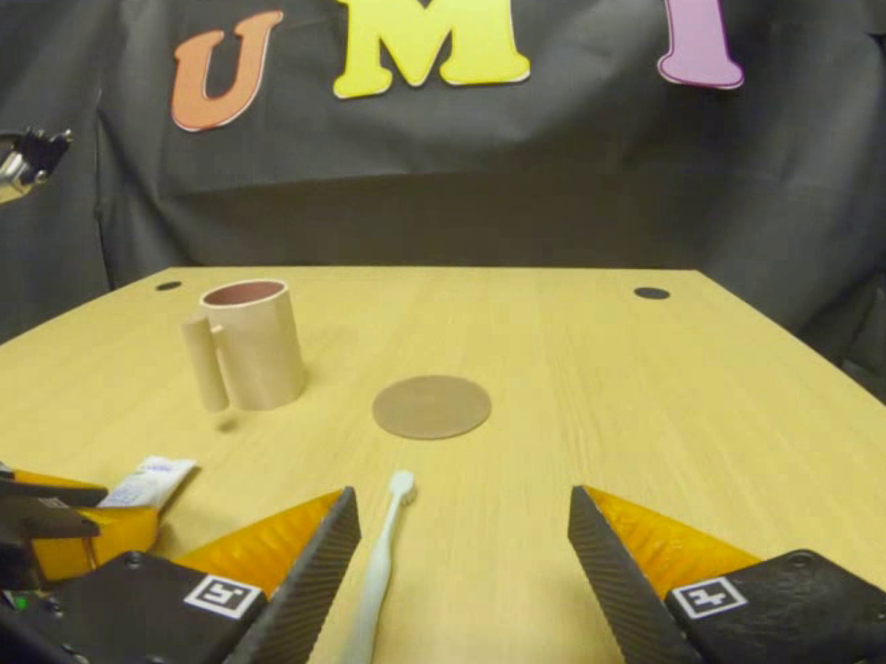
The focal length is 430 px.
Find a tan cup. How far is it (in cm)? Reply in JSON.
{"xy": [244, 343], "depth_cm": 28.2}
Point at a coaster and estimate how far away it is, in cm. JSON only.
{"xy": [428, 407], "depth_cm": 31.5}
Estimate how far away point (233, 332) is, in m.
0.28
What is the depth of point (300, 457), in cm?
25.4
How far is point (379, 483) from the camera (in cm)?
23.4
